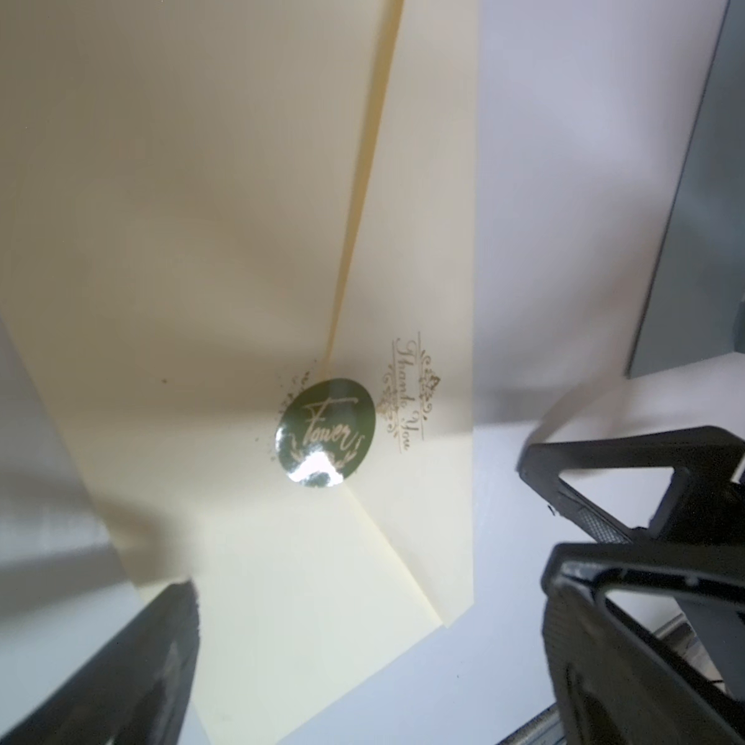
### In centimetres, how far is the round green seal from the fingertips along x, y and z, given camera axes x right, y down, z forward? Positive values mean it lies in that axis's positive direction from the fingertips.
(-1.3, -3.6, 2.1)

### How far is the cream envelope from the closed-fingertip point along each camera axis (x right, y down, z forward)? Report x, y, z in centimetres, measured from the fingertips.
(-4.2, -9.0, -2.0)

